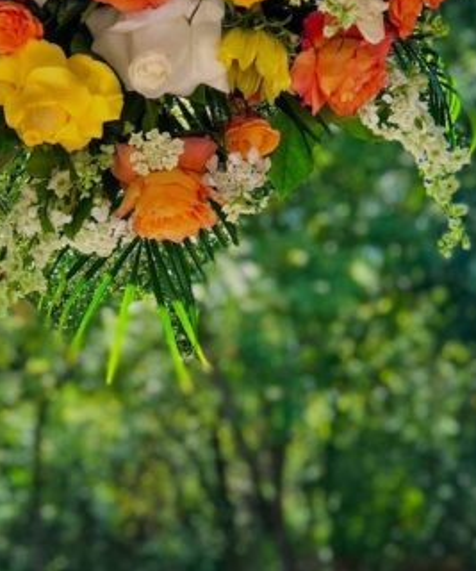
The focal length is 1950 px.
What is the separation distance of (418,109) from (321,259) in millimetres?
9968

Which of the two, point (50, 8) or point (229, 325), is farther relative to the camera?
point (229, 325)

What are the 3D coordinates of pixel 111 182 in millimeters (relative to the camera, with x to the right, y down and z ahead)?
(-124, -100, 1907)

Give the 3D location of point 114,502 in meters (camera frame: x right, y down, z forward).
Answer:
(-0.97, 1.71, 15.43)

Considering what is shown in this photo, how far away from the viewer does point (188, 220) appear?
186 cm

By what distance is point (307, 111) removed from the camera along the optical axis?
1.97 m

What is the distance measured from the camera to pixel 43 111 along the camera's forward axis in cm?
177

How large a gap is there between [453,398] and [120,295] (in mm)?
12368

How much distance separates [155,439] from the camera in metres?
15.5

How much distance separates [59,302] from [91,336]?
11.5 metres

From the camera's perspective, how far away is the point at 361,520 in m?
14.9

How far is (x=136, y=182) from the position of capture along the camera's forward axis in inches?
73.4

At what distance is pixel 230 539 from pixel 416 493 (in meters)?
1.46

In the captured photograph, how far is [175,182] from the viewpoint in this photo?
6.06 feet

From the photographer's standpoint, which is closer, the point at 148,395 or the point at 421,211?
the point at 421,211

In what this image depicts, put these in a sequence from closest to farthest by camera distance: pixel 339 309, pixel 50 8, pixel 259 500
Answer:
pixel 50 8
pixel 339 309
pixel 259 500

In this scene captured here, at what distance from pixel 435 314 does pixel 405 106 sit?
11.6m

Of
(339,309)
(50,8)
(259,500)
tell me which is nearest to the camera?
(50,8)

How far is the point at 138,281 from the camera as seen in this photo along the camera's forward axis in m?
2.04

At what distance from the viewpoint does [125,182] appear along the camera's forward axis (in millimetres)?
1888

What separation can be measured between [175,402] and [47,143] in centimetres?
1321

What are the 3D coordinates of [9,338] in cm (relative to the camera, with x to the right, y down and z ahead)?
(-149, 34, 1273)
